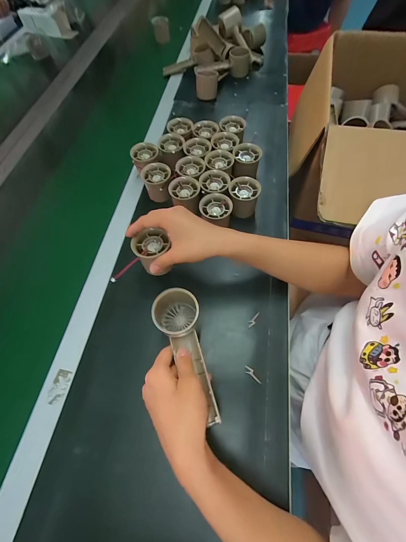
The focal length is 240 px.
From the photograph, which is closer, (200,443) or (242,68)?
(200,443)

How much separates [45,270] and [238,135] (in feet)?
1.955

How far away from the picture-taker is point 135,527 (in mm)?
275

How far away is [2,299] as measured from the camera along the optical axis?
2.047 ft

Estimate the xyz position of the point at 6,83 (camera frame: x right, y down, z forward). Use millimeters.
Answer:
(-747, -710, 923)

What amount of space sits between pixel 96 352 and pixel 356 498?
35.2 centimetres

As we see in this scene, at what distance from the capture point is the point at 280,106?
631 millimetres

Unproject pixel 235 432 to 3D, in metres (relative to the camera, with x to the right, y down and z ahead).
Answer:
(0.042, 0.204, 0.307)

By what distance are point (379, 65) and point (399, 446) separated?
0.762m

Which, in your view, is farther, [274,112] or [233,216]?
[274,112]

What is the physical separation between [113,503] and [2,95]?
1.306 meters

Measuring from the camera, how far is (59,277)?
673 millimetres

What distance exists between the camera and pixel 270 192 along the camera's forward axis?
0.492 metres

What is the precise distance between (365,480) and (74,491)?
318 millimetres

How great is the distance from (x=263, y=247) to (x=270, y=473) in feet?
0.889

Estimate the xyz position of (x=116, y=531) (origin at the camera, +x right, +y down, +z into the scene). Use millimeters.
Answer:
(-97, 292, 272)

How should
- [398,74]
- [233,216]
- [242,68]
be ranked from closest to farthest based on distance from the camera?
[233,216] < [398,74] < [242,68]

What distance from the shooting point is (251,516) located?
0.713 ft

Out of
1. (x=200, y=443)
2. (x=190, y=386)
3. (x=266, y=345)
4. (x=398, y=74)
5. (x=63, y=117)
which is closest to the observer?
(x=200, y=443)

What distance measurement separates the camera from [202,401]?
242 millimetres

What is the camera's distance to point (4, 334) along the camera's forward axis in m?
0.621

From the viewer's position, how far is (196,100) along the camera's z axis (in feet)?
2.152

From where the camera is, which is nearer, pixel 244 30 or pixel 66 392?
pixel 66 392
